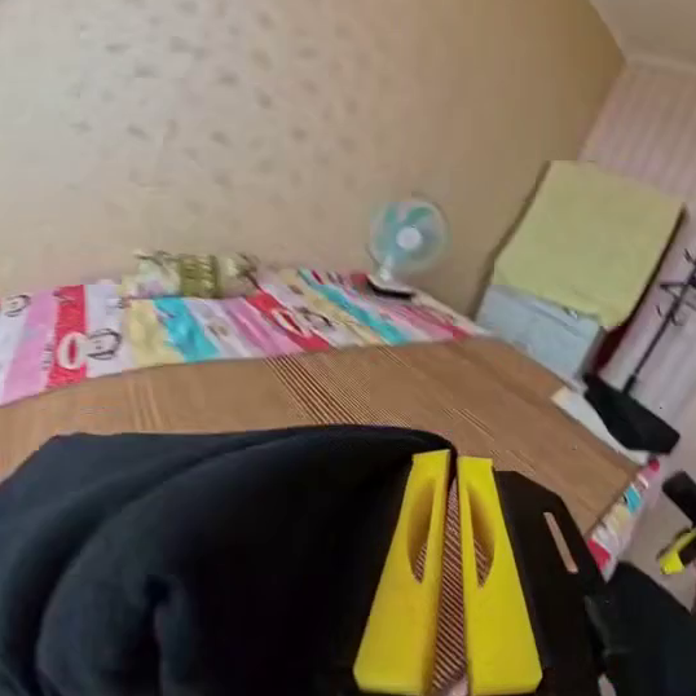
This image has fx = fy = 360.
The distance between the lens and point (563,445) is 0.82 metres.
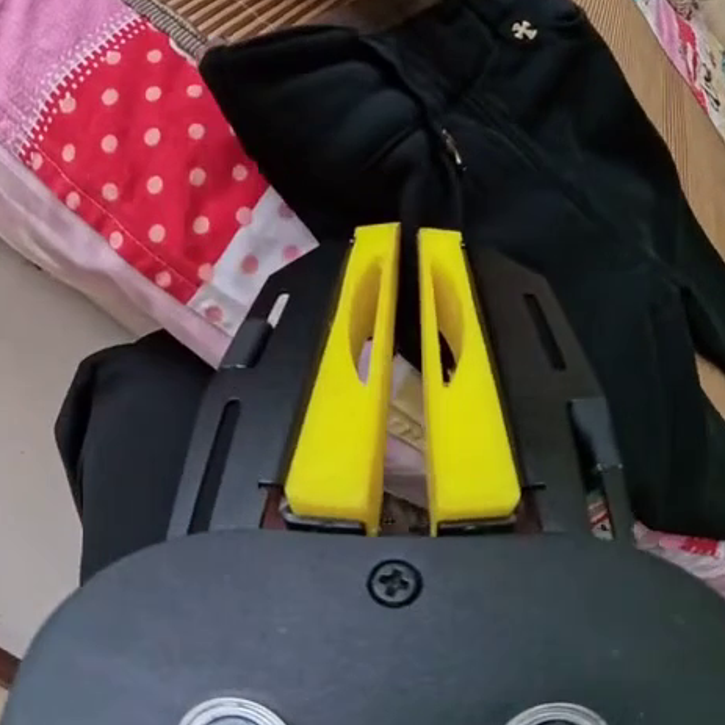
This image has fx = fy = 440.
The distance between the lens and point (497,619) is 0.05 metres.
